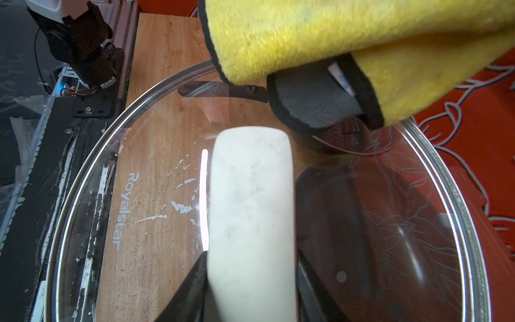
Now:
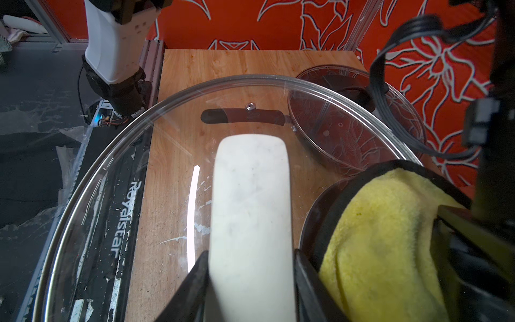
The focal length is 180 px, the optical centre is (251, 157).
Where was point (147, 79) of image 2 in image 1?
[118, 45]
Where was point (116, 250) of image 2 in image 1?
[86, 230]
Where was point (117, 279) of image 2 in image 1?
[88, 259]
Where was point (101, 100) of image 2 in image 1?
[64, 67]
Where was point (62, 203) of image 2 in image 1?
[20, 180]
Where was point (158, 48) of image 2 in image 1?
[132, 12]
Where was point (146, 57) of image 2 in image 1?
[118, 21]
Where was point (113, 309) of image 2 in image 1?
[84, 289]
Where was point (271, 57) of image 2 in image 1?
hidden
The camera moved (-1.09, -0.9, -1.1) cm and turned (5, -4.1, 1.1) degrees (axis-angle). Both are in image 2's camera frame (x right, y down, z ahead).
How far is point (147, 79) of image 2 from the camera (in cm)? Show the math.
In image 1: (118, 45)
Lens distortion: small, but non-square pixels can throw off triangulation
Estimated depth ≈ 51.8 cm
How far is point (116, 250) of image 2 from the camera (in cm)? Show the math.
In image 1: (86, 230)
Lens distortion: small, but non-square pixels can throw off triangulation
Estimated depth ≈ 29.8 cm
